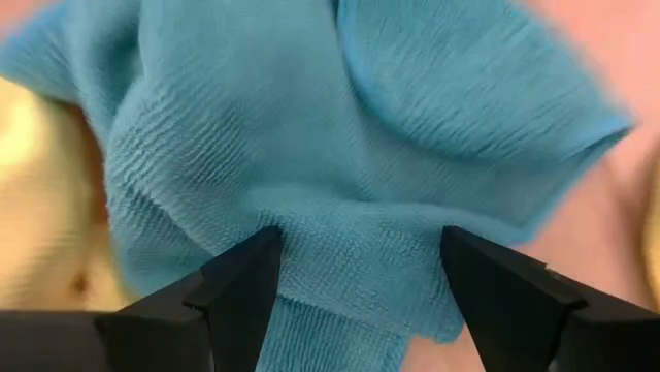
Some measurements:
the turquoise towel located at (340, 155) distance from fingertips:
1.2 in
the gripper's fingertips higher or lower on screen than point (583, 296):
higher
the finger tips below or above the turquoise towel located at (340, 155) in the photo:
below
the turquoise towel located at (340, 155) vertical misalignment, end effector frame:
up: 1.1 in
